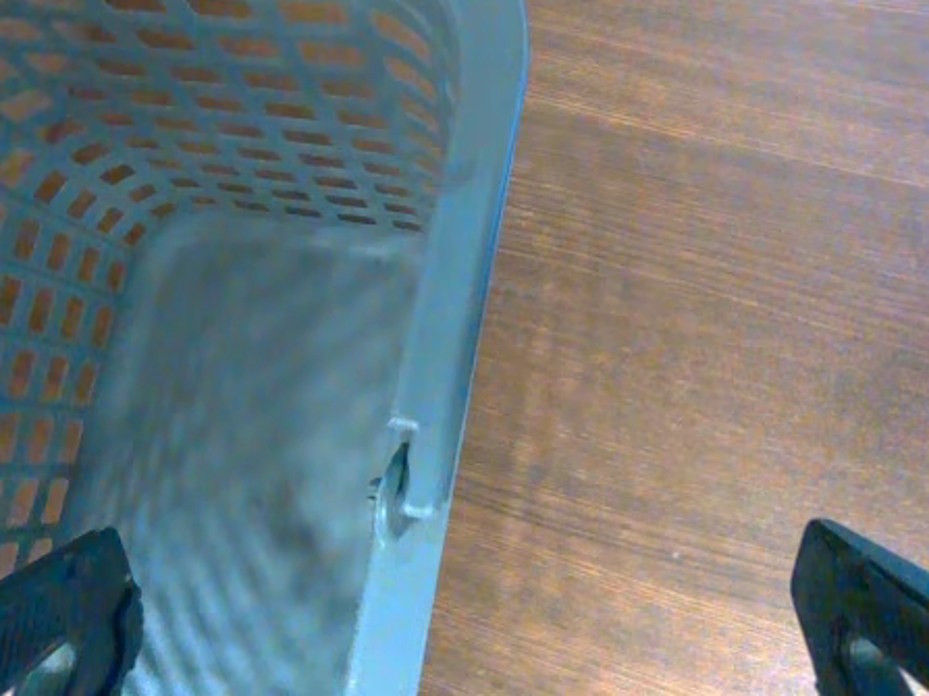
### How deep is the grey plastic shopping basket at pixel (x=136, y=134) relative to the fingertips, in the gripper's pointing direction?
Something like 0.281 m.

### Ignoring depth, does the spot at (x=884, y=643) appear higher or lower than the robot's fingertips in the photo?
In the photo, the spot at (x=884, y=643) appears lower than the robot's fingertips.

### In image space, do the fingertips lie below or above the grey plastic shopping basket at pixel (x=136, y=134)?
In the picture, the fingertips are below the grey plastic shopping basket at pixel (x=136, y=134).

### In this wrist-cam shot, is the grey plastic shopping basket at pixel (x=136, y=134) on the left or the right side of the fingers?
left

